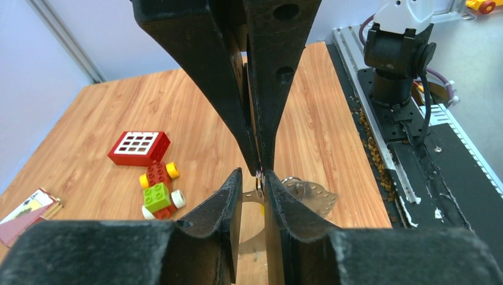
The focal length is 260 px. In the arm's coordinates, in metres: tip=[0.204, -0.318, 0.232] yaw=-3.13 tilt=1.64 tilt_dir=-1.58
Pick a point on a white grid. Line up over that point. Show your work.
White grid: pixel (137, 142)
Going straight down, the gripper lands at: (253, 174)
Gap right in the image ≈ -0.271 m
Gap up in the image ≈ 0.246 m
Image right, in the arm's axes = (cos(yaw), sin(yaw)) = (cos(-3.13), sin(-3.13)) = (-1.000, -0.012)
Image up, in the arm's axes = (-sin(yaw), cos(yaw)) = (0.012, -1.000)
Move = gap right × image right + gap up × image up = -0.271 × (-1.000, -0.012) + 0.246 × (0.012, -1.000) = (0.274, -0.243) m
Goal = tip + move = (0.204, -0.318) + (0.274, -0.243) = (0.478, -0.561) m
Length of the move = √(0.274² + (-0.243)²) = 0.366 m
Lined up already (within 0.02 m)? 0.366 ≥ 0.02, so no
